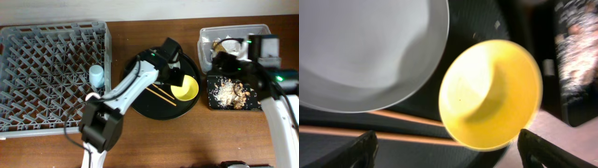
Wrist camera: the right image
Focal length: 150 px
For the arm to point straight at the grey-green plate at (360, 46), its up/down shift in the gripper's own frame is 3.8 cm up.
The approach-axis offset between the TCP and the grey-green plate at (360, 46) is 8.8 cm.
The arm's lateral step to align the jaws with the bowl at (490, 94) is 5.7 cm right.
The side offset from the fingertips to the grey-green plate at (360, 46) works out to 9.2 cm left.
